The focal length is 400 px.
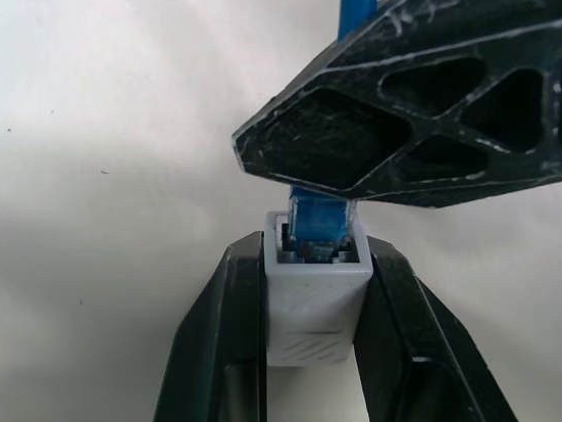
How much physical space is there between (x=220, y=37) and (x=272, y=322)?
0.097 meters

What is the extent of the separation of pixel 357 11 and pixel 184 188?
6.6cm

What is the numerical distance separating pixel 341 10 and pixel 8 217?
0.095m

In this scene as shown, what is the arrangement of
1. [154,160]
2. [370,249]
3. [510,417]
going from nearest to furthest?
1. [510,417]
2. [370,249]
3. [154,160]

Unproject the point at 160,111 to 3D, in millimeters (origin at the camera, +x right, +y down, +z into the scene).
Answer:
(-36, -29, 120)

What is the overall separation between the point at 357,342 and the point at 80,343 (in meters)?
0.064

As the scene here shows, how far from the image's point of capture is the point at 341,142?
0.061 metres

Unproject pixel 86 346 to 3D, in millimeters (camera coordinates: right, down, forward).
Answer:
(-46, 32, 93)

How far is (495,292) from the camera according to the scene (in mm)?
106

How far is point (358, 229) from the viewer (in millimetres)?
83

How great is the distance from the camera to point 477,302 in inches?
4.10

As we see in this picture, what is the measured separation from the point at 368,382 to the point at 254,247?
0.112 ft

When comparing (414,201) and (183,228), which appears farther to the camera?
(183,228)

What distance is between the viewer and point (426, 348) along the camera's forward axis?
0.061m

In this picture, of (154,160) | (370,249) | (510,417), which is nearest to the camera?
(510,417)

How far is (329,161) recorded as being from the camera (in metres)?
0.063

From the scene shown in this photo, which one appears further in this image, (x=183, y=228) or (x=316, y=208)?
(x=183, y=228)

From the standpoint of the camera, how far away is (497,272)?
10.8 cm

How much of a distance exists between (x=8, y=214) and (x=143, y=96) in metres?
0.050

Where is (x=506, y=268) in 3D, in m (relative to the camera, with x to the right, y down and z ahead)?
(0.061, 0.016, 0.109)

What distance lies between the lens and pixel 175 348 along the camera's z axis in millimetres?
64

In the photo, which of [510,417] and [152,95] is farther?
[152,95]

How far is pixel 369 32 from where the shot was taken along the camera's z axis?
5.5 centimetres
